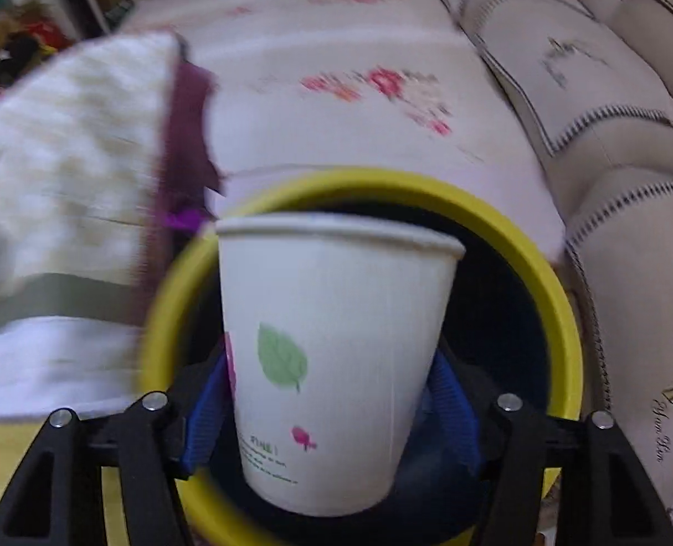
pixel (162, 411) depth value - 7 cm.
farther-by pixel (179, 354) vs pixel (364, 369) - 8 cm.
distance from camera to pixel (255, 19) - 109 cm.
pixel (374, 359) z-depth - 8 cm.
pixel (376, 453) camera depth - 9 cm.
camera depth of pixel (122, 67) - 19 cm.
